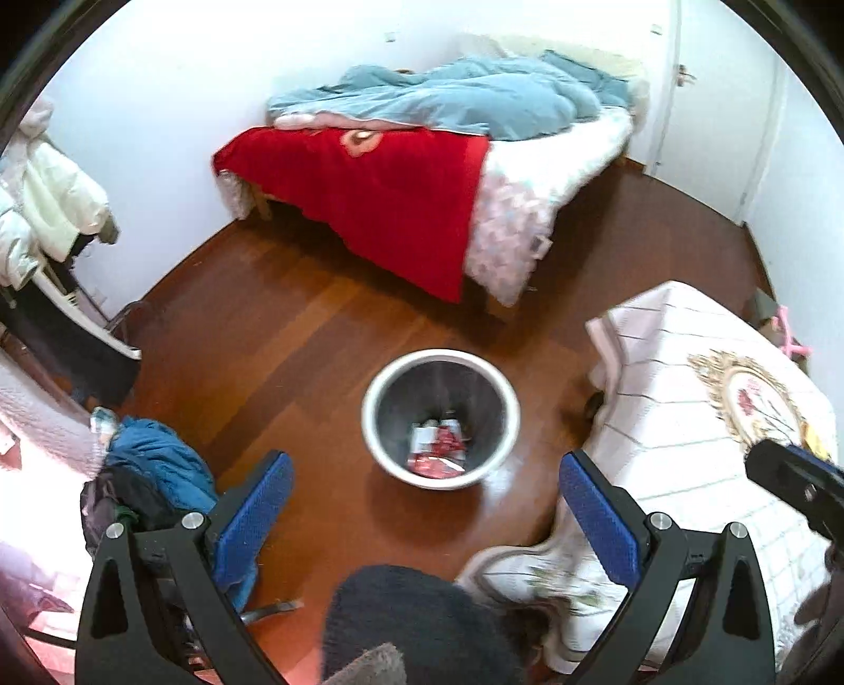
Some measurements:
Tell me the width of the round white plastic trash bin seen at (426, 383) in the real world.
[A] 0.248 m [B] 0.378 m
A
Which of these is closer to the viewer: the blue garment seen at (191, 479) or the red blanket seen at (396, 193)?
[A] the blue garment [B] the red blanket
A
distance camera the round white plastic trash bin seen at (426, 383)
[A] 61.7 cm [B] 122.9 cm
A
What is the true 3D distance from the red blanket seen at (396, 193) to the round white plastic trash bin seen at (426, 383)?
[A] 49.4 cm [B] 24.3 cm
A
